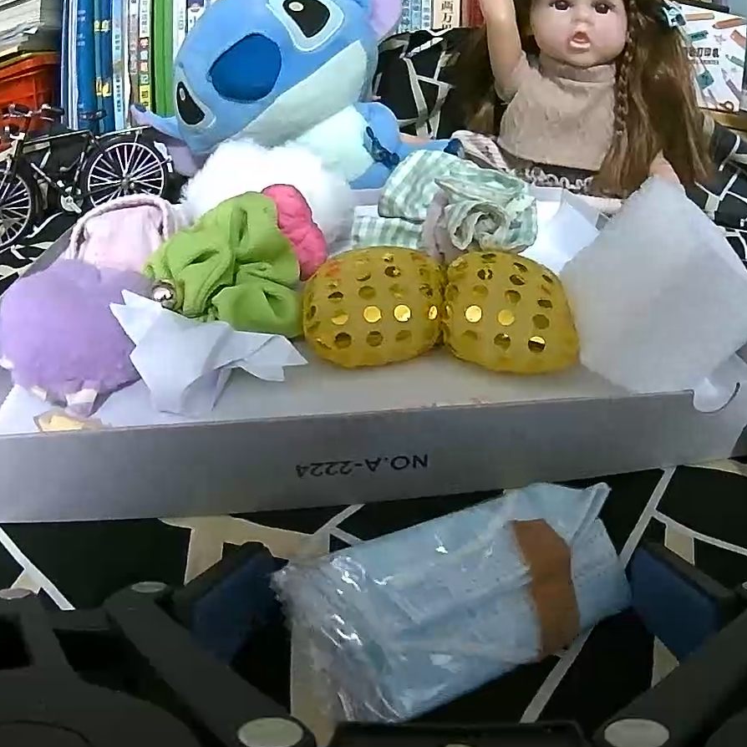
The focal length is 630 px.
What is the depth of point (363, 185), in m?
0.39
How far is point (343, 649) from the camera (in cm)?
12.2
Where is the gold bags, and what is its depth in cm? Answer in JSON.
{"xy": [441, 306], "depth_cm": 23.8}
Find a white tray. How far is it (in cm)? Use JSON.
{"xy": [328, 461], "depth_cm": 17.1}
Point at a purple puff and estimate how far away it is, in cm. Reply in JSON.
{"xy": [61, 336], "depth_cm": 20.2}
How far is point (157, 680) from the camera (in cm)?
6.7
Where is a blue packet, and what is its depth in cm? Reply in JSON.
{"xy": [454, 611], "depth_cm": 12.7}
